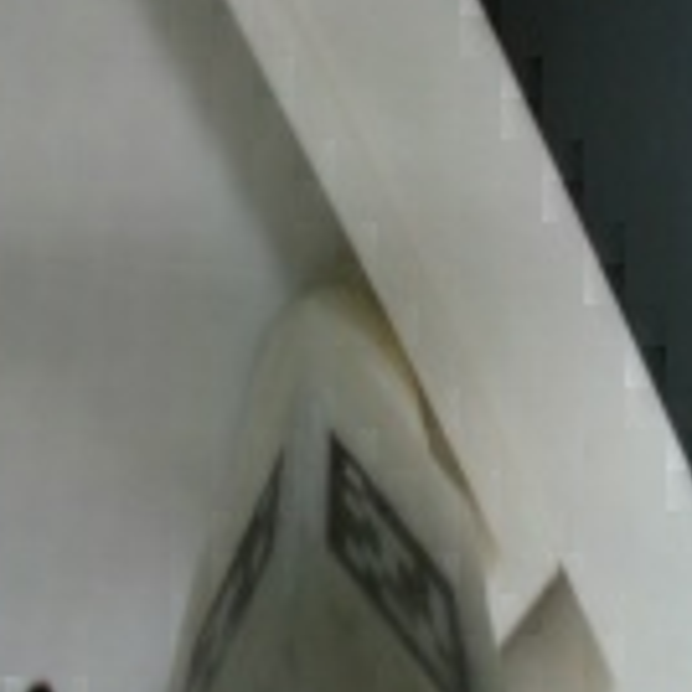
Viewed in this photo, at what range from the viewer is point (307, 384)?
4.33 inches

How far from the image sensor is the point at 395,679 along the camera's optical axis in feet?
0.254

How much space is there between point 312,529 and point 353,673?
13 mm

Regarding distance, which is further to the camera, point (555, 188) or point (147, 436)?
point (147, 436)

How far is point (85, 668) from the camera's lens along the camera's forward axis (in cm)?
15.6

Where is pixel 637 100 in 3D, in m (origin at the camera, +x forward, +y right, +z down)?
(0.145, 0.052, -0.025)

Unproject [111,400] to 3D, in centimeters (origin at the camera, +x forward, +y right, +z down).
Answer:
(14.9, -4.3, 0.6)

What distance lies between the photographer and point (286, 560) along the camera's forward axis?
7.8 cm

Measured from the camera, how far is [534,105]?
0.146 m

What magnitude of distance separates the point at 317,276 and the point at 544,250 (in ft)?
0.141

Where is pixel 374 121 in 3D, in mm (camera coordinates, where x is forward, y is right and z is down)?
(116, 4, -18)

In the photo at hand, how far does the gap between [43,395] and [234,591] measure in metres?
0.075

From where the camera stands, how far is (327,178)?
4.63 inches

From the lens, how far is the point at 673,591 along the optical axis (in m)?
0.131

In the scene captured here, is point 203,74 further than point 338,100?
Yes

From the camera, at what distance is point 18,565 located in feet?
0.505

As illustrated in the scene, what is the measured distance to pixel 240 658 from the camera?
7.7cm

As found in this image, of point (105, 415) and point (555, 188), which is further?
point (105, 415)

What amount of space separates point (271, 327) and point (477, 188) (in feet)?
0.146

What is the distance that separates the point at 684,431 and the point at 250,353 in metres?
0.082

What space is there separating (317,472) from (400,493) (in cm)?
1.7
